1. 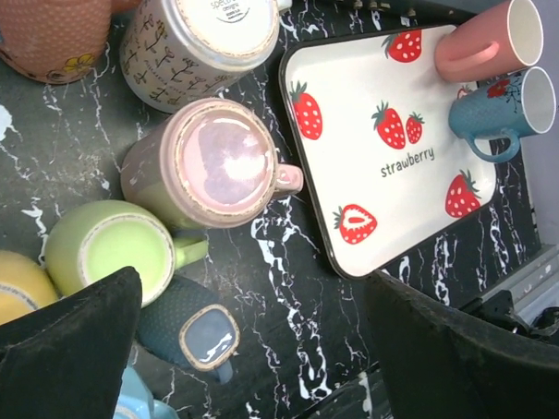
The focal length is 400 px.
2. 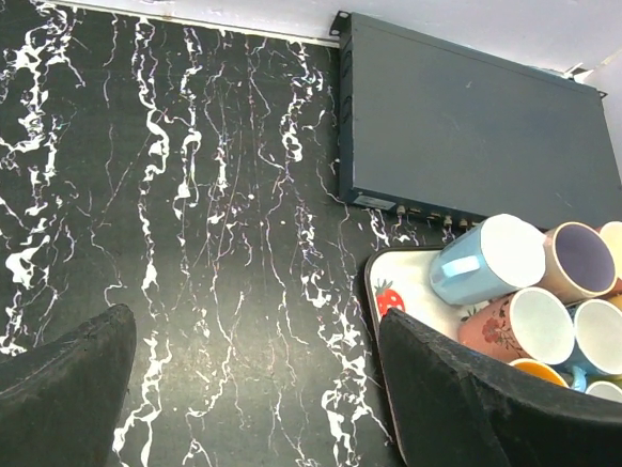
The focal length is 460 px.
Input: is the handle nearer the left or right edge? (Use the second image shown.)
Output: Right
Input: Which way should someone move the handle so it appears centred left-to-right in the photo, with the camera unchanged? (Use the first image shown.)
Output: Right
